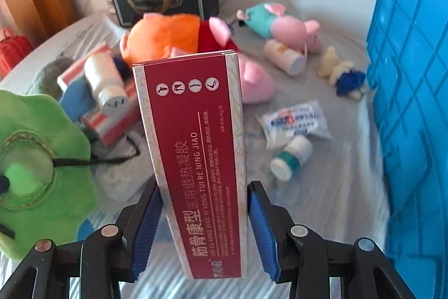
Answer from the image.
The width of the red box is 4.5 centimetres.
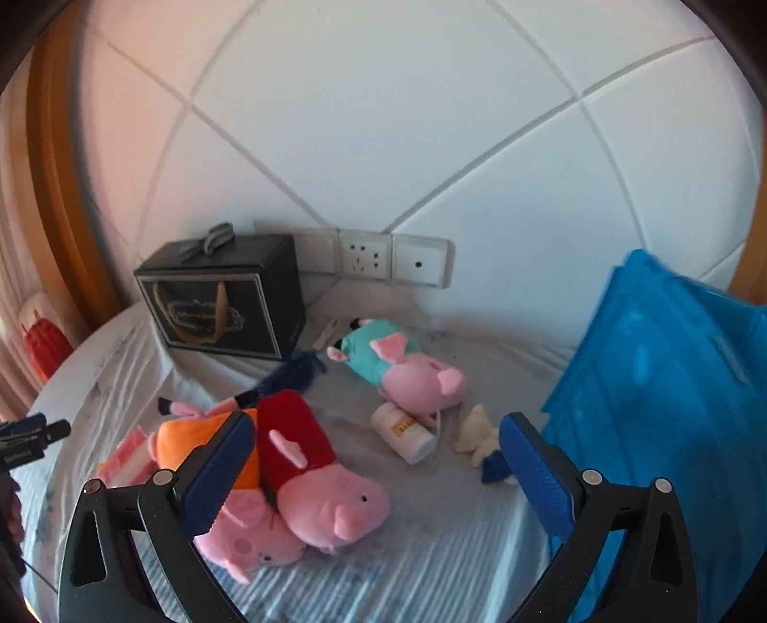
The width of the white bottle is 4.3 centimetres.
